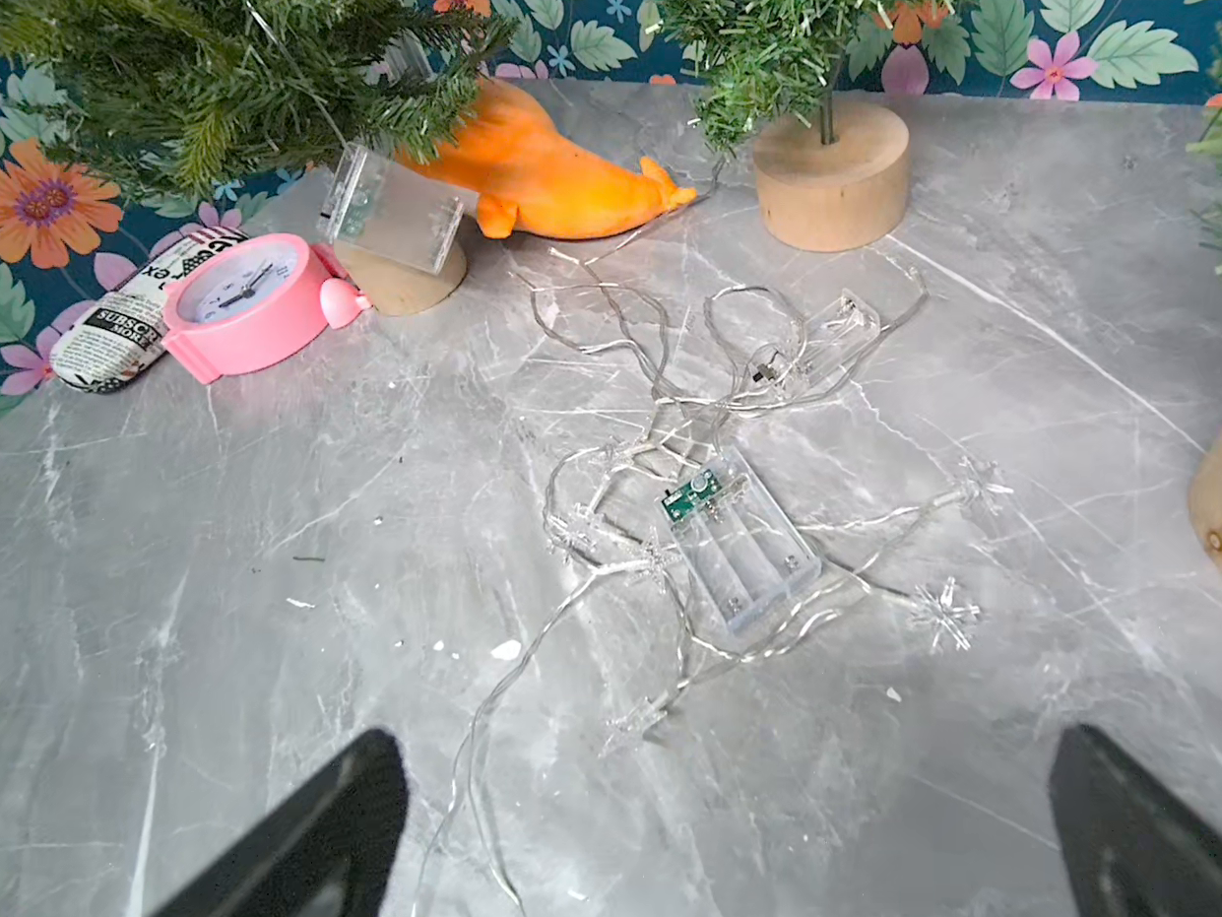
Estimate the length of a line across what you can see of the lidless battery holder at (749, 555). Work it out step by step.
True span ~ 5.4 cm
Edge pixels: (691, 572), (779, 508)
Span in pixels = sqrt((779 - 691)**2 + (572 - 508)**2) = 109 px
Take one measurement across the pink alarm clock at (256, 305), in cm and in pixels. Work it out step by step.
True span ~ 9.3 cm
Edge pixels: (225, 249), (285, 358)
Span in pixels = sqrt((285 - 225)**2 + (358 - 249)**2) = 124 px
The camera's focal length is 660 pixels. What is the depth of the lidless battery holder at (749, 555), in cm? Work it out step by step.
Distance = focal length * true span / span in pixels = 660 * 5.4 / 109 = 32.7 cm
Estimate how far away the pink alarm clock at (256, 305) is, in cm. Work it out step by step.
Distance = focal length * true span / span in pixels = 660 * 9.3 / 124 = 49.5 cm
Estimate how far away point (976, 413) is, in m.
0.357
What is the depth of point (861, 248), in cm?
46.1
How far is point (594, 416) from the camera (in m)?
0.401
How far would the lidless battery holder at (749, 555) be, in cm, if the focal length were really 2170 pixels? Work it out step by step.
Distance = focal length * true span / span in pixels = 2170 * 5.4 / 109 = 107.5 cm
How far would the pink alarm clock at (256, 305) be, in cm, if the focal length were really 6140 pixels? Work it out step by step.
Distance = focal length * true span / span in pixels = 6140 * 9.3 / 124 = 460.5 cm
